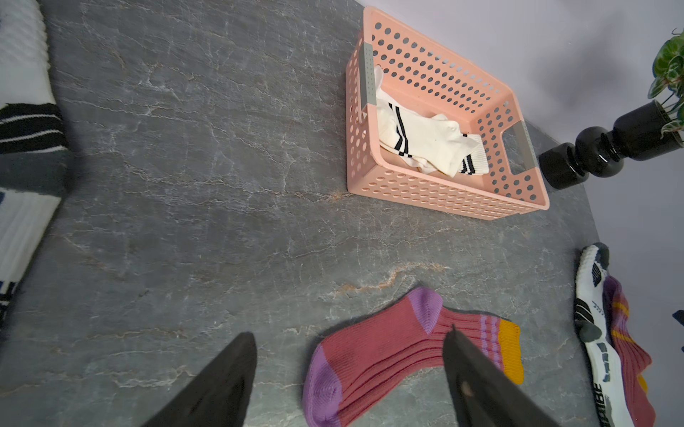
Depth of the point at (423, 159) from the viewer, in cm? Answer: Close to 34.2cm.
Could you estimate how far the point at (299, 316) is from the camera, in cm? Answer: Approximately 23.2cm.
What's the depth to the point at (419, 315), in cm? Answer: Somewhere near 28.3cm.
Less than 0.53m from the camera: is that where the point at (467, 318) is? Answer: yes
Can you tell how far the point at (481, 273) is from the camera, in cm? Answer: 36.1cm from the camera.
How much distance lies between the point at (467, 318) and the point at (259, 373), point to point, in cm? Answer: ~25.6cm
